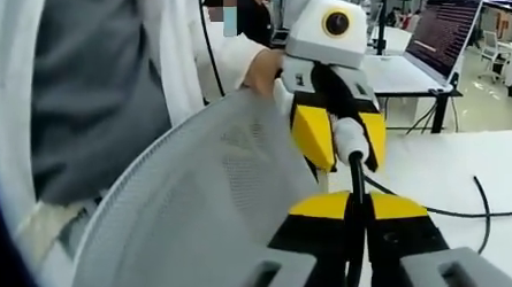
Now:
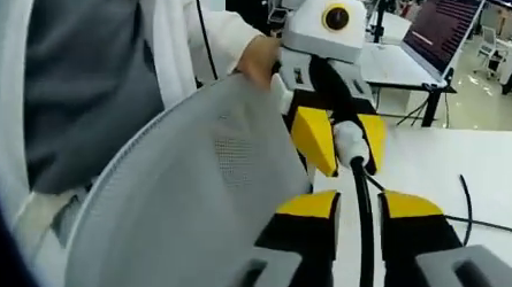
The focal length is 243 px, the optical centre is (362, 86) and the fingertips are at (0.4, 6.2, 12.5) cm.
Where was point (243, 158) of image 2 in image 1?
[252, 170]
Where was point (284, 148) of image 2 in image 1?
[293, 159]
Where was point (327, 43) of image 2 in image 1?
[328, 48]
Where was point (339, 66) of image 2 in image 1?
[342, 71]
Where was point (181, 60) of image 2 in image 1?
[188, 78]
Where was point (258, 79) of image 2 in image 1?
[265, 93]
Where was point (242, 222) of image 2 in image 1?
[252, 232]
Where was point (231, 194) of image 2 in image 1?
[241, 205]
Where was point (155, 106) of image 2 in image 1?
[163, 122]
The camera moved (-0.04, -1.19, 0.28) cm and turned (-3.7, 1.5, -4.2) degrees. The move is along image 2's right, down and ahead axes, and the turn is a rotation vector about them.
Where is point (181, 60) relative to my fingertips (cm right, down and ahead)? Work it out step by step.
Same point in image 1: (188, 78)
Lens distortion: too large to triangulate
Depth by eye ≈ 20.9 cm
Right of the camera ≈ -19.7 cm
Down from the camera ≈ -2.8 cm
From the fingertips = (right, down, depth) - fingertips = (-19.7, -2.8, 20.9) - (0.4, 6.2, 12.5) = (-20.1, -9.0, 8.4) cm
If I closed now, would that point be between the fingertips? no
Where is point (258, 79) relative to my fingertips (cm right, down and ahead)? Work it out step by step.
Same point in image 1: (265, 93)
Lens distortion: small
With the camera's turn undone = (265, 93) rotated by (3.7, -1.5, 4.2) degrees = (258, 70)
Parallax in y = 70 - 79 = -9 px, too small to triangulate
Depth by eye ≈ 27.9 cm
Right of the camera ≈ -12.8 cm
Down from the camera ≈ -0.8 cm
From the fingertips = (right, down, depth) - fingertips = (-12.8, -0.8, 27.9) - (0.4, 6.2, 12.5) = (-13.2, -7.0, 15.4) cm
If I closed now, would that point be between the fingertips? no
